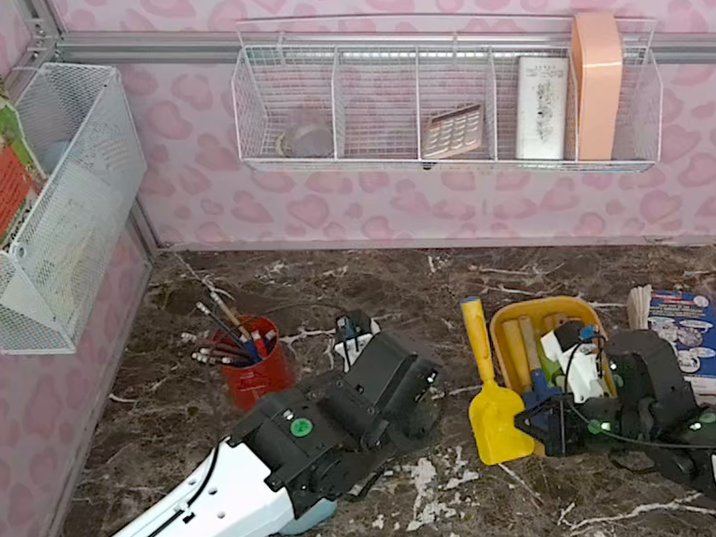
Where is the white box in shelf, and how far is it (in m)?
(540, 95), 0.944 m
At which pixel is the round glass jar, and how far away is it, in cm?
(311, 137), 94.5 cm
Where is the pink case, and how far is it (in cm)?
(596, 49), 82.8 cm
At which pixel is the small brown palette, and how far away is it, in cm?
(448, 132), 97.2 cm
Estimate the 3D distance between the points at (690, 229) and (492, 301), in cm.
40.0
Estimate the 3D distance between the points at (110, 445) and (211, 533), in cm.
63.2
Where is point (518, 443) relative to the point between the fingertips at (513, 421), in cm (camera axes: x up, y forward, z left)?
-2.6, 0.2, -0.6
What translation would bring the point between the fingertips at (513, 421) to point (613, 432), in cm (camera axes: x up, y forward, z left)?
0.7, -10.9, -9.5
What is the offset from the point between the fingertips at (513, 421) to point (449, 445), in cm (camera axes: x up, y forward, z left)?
-5.7, 14.0, 7.8
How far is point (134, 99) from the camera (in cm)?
105.8
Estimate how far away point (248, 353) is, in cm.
99.0
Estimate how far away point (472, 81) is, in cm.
103.8
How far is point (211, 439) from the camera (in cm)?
99.5
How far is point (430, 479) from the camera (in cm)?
94.9
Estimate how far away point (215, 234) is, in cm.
126.6
